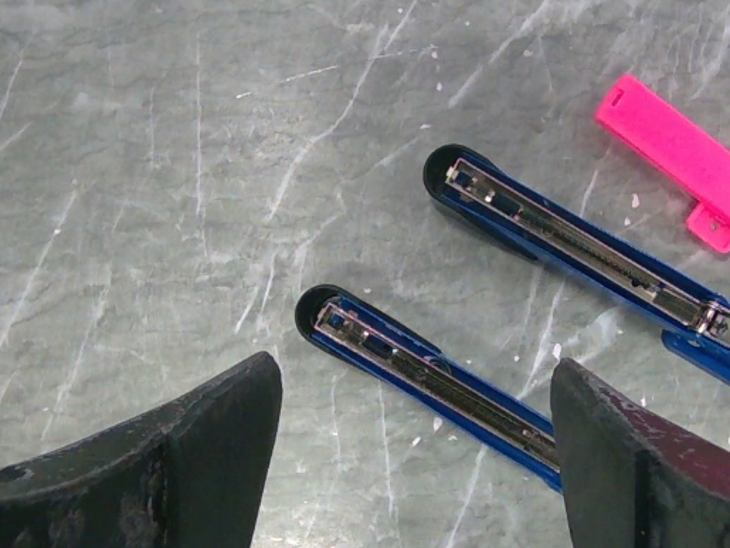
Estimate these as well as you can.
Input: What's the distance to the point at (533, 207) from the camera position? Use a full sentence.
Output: Seen from the camera, the point at (533, 207) lies at a depth of 26.4 cm.
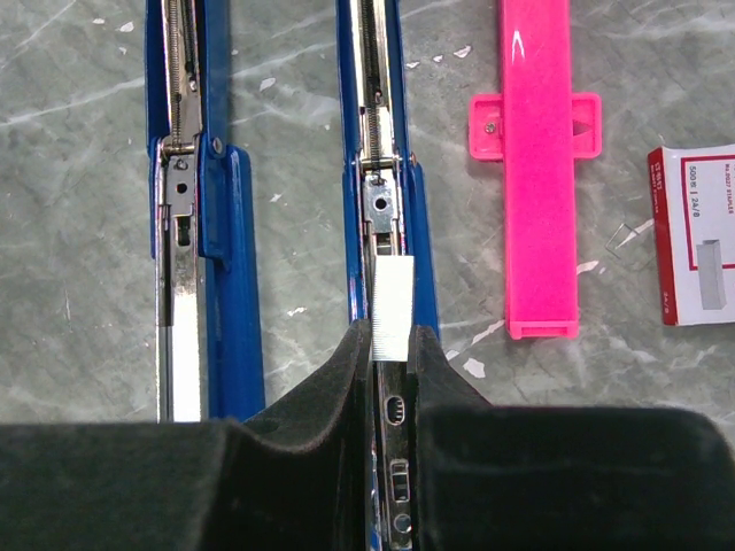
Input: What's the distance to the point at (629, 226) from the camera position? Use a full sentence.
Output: Seen from the camera, the point at (629, 226) lies at a depth of 18.7 cm.
